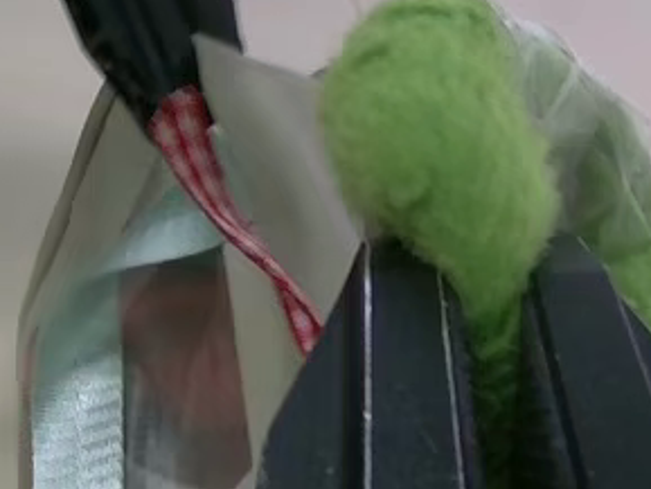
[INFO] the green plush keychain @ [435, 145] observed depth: 7.5 centimeters.
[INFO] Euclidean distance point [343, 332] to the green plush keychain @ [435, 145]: 1.8 centimeters.
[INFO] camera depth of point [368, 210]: 7.9 centimeters.
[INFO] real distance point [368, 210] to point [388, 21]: 1.9 centimeters.
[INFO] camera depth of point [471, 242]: 7.5 centimeters.
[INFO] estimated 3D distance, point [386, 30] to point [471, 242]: 2.2 centimeters.
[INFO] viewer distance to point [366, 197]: 7.8 centimeters.
